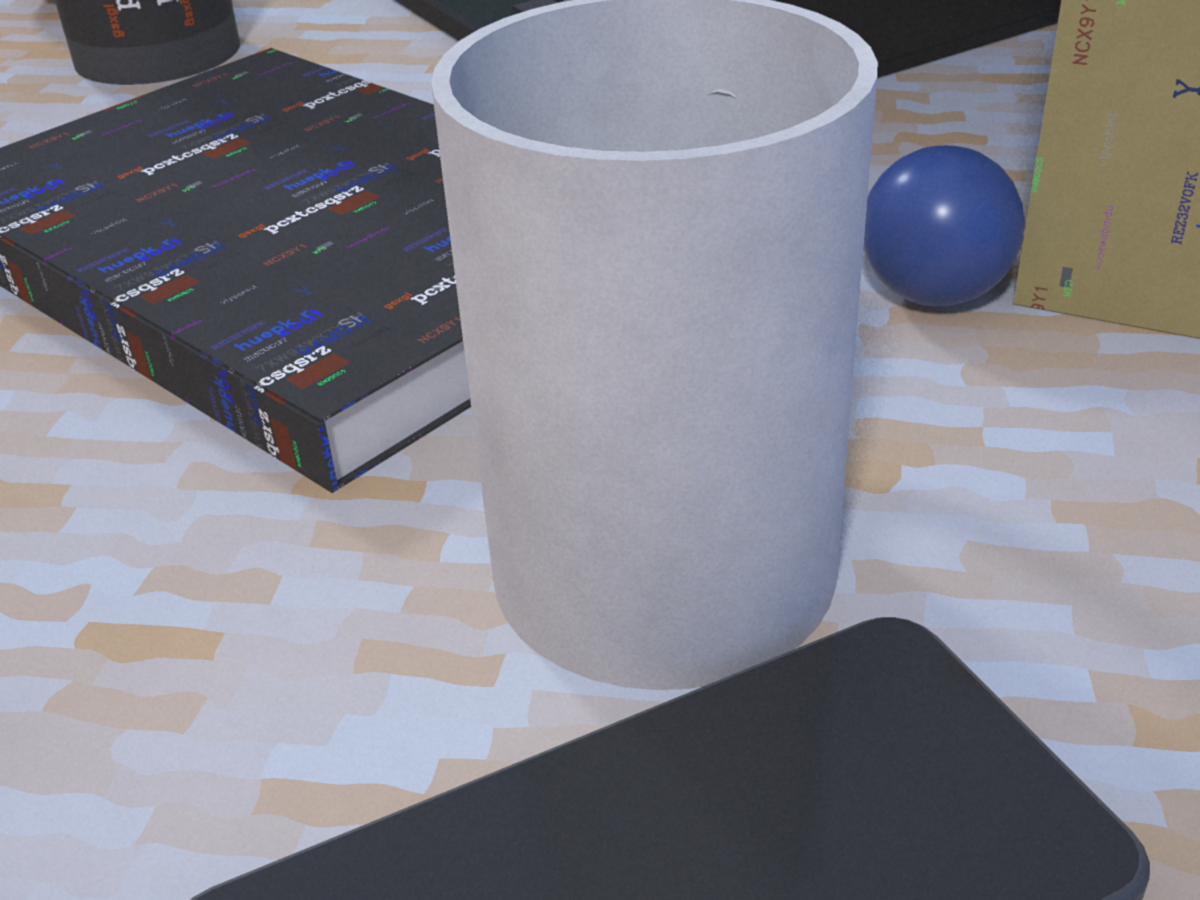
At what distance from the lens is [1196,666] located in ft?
0.866

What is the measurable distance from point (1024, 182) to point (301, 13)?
32.7 cm

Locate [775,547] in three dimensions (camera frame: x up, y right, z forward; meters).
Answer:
(-0.018, 0.032, 0.251)

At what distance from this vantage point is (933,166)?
0.350 meters

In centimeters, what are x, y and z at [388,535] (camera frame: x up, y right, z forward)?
(-1.9, -4.8, 30.7)

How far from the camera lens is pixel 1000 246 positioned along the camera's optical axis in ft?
1.147

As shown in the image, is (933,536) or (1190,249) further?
(1190,249)

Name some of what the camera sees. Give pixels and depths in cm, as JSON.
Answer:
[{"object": "ball", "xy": [943, 225], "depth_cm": 34.6}]

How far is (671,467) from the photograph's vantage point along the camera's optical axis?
0.232 meters

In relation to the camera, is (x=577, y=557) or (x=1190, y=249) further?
(x=1190, y=249)

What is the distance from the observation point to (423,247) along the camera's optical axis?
14.62 inches

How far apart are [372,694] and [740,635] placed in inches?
2.88

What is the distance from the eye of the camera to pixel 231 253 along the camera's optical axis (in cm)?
37.3

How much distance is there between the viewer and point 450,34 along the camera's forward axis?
55.6 cm

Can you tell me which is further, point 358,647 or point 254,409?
point 254,409

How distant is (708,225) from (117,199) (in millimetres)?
258

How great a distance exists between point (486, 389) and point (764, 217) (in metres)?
0.063

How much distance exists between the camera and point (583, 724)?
0.259 m
